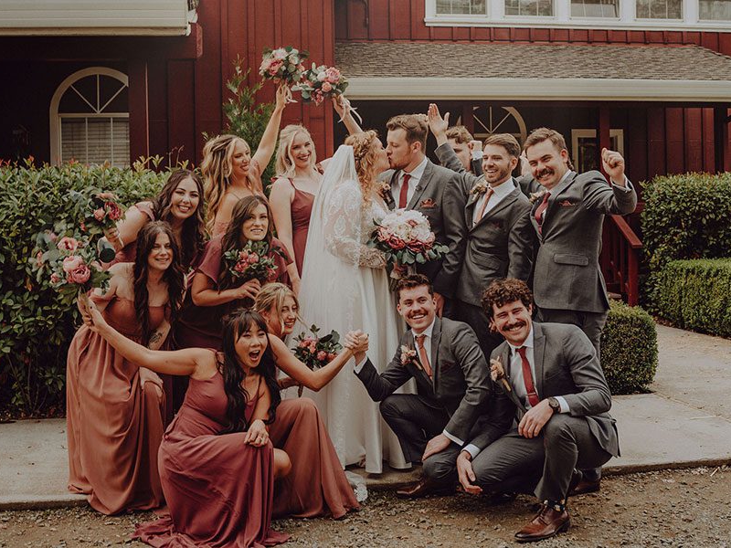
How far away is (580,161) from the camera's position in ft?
51.7

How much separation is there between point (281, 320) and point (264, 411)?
584 mm

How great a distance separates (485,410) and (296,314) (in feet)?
4.09

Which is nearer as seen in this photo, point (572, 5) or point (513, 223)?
point (513, 223)

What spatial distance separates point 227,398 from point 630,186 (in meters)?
2.66

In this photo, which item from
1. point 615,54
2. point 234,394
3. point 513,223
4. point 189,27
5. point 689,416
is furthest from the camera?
point 615,54

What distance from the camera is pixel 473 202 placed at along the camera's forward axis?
219 inches

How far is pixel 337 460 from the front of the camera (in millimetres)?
4778

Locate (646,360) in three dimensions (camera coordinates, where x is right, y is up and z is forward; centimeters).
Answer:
(255, -78, 753)

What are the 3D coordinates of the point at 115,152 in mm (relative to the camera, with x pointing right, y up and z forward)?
(-3504, 1697, 11676)

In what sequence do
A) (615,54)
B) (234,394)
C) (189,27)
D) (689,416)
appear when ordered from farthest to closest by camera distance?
(615,54) → (189,27) → (689,416) → (234,394)

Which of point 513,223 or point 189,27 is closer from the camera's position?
point 513,223

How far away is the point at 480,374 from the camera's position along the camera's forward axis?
4856 mm

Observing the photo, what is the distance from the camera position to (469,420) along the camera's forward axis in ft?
15.7

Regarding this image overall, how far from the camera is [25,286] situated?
21.6 feet

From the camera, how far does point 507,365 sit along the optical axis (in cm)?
474

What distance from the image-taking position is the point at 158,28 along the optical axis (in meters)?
9.22

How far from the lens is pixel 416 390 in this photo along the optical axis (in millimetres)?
5494

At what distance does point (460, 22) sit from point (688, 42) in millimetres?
4515

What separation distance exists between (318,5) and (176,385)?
7.54 meters

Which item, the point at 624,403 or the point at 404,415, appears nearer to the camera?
the point at 404,415

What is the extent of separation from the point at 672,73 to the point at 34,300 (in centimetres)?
1112

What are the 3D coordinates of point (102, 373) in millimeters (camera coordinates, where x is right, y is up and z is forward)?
(-1553, -586, 4923)
